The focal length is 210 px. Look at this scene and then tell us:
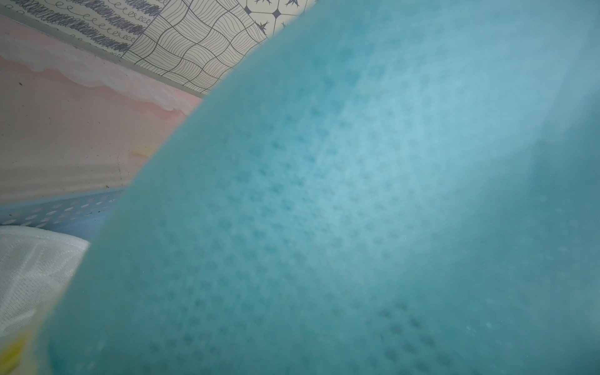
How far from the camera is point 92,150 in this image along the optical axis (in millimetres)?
342

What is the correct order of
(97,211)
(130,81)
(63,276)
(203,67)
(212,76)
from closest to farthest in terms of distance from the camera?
(63,276) → (97,211) → (130,81) → (203,67) → (212,76)

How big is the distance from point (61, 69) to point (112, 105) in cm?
7.6

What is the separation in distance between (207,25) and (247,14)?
10.2cm

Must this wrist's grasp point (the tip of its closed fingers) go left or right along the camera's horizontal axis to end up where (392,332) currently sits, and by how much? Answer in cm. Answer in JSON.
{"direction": "right", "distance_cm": 2.0}

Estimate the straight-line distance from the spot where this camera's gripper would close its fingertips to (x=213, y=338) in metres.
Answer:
0.052

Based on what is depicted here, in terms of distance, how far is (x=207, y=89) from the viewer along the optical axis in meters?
0.701

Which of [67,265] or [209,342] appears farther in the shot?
[67,265]

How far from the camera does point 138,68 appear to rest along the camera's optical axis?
0.514 meters

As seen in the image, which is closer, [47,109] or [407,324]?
[407,324]

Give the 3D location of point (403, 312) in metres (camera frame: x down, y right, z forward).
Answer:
(0.025, 0.022, 0.043)

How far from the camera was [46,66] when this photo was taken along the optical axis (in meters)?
0.335

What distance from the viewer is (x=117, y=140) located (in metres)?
0.385

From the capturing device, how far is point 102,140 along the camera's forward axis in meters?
0.362

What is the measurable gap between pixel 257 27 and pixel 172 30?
0.213m

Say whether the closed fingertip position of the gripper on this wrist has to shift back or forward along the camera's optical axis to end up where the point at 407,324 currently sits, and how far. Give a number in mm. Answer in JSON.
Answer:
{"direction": "back", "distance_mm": 52}

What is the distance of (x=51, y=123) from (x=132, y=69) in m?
0.255

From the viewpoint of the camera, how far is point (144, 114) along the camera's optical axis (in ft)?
1.505

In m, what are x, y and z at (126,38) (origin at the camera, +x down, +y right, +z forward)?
(-0.289, -0.364, 0.451)

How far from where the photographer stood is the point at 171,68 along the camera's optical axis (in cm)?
56.8

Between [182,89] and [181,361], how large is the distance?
2.304ft

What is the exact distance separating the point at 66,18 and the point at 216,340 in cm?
59.9

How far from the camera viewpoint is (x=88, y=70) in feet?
1.281

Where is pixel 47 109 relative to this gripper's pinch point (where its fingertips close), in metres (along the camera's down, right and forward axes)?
(-0.153, -0.370, 0.218)

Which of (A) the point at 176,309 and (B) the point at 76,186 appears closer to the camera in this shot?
(A) the point at 176,309

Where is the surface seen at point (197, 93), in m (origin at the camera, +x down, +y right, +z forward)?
(-0.266, -0.315, 0.672)

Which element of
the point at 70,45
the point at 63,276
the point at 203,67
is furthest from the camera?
the point at 203,67
